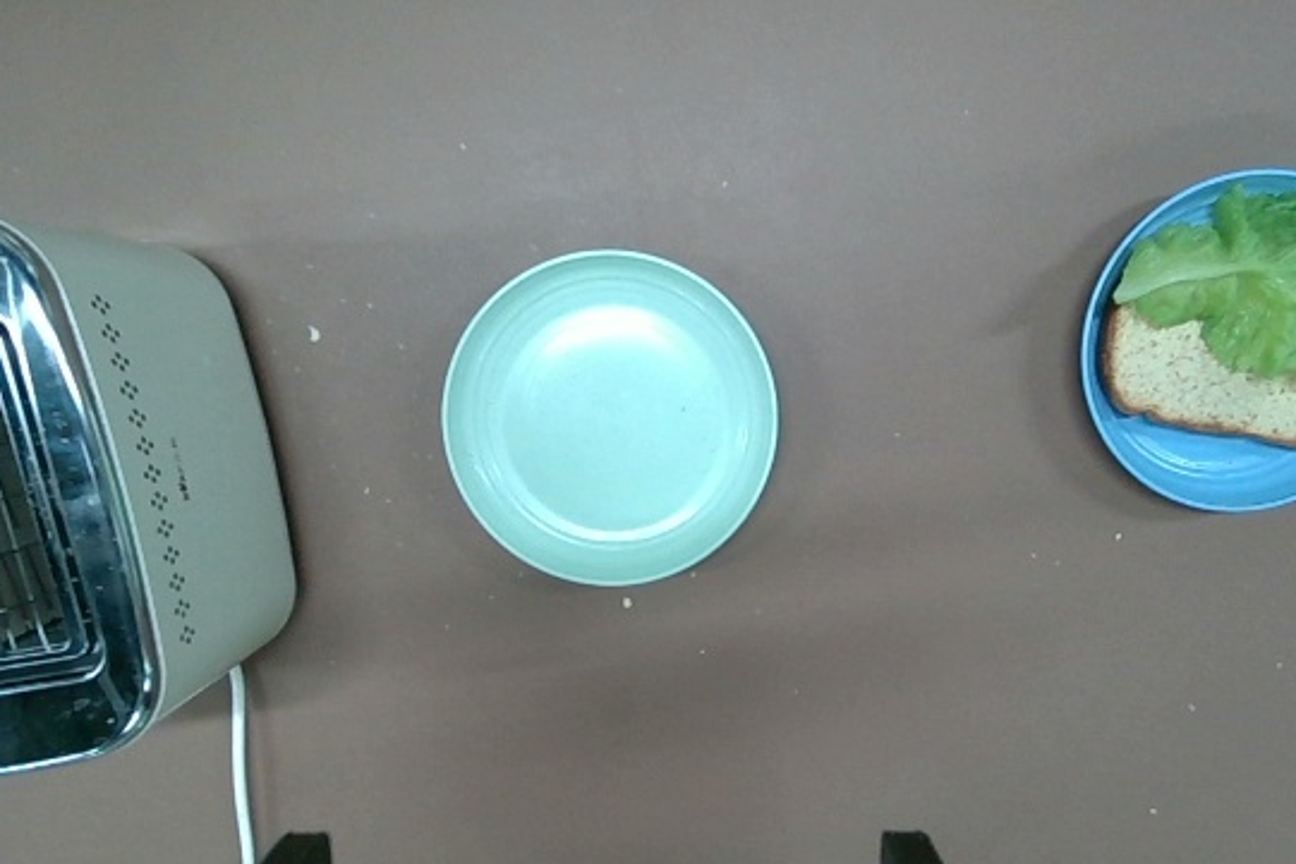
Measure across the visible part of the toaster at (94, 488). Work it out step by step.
Physical size: about 24.4 cm
Edges: (94, 235), (94, 755)
Apparent size = 755 - 235 = 520 px
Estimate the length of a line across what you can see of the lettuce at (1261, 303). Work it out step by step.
Physical size: about 10.3 cm
Edges: (1261, 195), (1261, 374)
Apparent size = 374 - 195 = 179 px
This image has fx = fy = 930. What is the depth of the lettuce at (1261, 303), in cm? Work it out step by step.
Distance = focal length * physical size / apparent size = 930 * 10.3 / 179 = 53.5 cm
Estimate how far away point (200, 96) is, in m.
0.539
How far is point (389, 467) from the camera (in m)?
0.576
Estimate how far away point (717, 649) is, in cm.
59.5
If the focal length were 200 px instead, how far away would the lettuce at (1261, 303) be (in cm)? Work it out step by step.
Distance = focal length * physical size / apparent size = 200 * 10.3 / 179 = 11.5 cm
